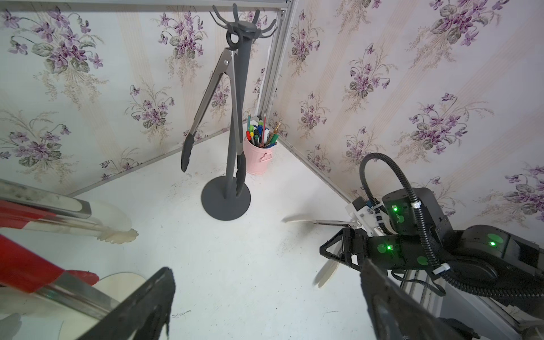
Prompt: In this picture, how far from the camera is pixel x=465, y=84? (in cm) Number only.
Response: 42.2

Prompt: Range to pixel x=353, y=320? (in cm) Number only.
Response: 43.8

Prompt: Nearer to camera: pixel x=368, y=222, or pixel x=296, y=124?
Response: pixel x=368, y=222

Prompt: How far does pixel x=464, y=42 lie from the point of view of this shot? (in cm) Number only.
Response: 40.0

